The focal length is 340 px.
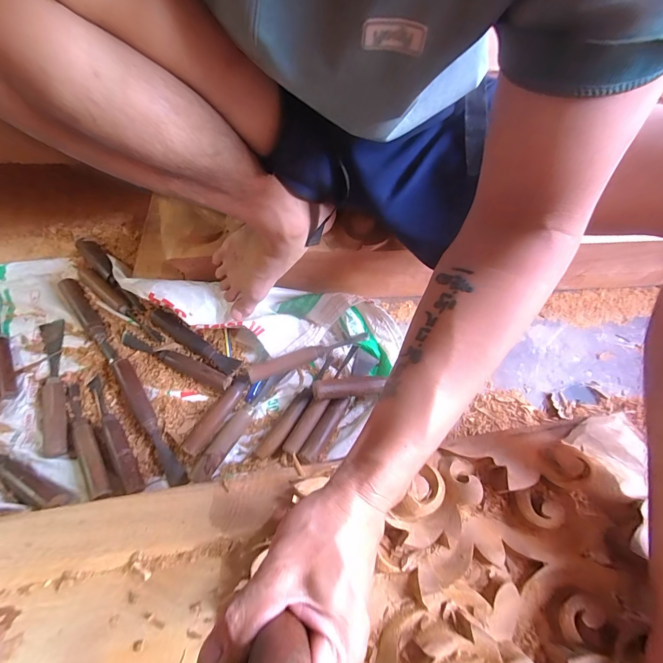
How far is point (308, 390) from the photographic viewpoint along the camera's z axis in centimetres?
56.0

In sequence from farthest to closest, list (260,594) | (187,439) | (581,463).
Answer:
(187,439), (581,463), (260,594)

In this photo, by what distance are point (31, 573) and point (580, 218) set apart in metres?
0.541

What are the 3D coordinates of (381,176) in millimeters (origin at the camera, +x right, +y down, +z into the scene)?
(56, -176, 391)

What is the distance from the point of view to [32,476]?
1.641ft

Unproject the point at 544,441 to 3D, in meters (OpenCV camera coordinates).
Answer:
(0.245, 0.126, 0.396)

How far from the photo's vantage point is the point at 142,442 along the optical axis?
53.0 centimetres

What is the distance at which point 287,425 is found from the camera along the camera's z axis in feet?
1.738

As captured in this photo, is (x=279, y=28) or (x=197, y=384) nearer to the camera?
(x=279, y=28)

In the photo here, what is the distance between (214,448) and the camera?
1.662ft

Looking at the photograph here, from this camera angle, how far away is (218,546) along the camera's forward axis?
34.1cm

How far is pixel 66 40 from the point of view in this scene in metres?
0.167

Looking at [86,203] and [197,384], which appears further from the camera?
[86,203]

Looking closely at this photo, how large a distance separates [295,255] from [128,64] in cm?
28.1

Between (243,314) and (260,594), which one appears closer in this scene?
(260,594)

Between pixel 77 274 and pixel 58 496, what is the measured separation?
37.9 centimetres

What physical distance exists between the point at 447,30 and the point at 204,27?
144 millimetres

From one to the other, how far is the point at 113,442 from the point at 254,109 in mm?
485

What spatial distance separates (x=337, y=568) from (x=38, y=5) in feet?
1.007

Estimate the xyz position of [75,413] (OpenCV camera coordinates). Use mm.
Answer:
(-400, 128, 537)

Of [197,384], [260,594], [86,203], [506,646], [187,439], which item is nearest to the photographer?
[260,594]

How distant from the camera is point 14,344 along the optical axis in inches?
23.11

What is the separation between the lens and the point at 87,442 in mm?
512
